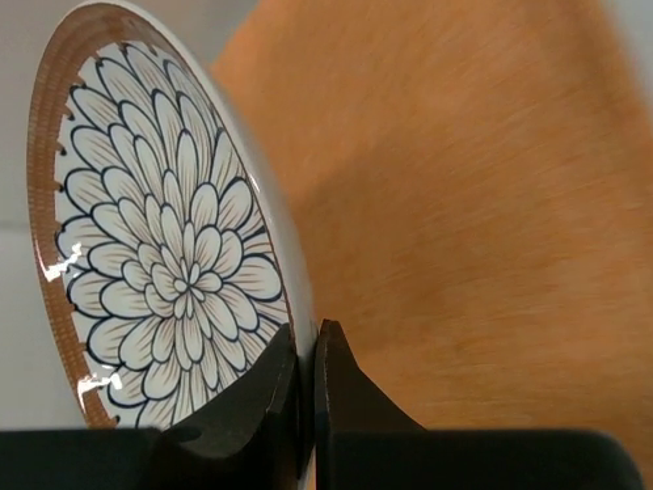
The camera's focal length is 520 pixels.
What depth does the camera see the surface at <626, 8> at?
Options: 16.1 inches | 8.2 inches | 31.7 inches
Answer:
8.2 inches
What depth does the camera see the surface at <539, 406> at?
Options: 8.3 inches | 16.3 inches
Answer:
8.3 inches
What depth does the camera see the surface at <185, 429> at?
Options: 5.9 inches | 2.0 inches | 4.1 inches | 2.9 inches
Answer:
2.9 inches
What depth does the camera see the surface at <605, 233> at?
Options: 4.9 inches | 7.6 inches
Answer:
7.6 inches
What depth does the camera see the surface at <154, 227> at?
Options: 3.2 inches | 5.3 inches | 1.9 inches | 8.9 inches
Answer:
8.9 inches
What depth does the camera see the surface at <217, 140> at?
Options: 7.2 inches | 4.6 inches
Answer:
7.2 inches
